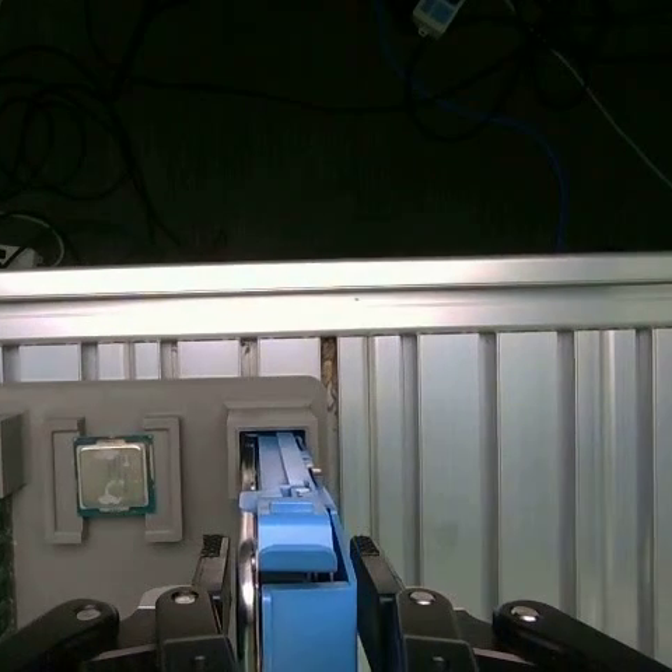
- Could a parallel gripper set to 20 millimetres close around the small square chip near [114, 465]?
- No.
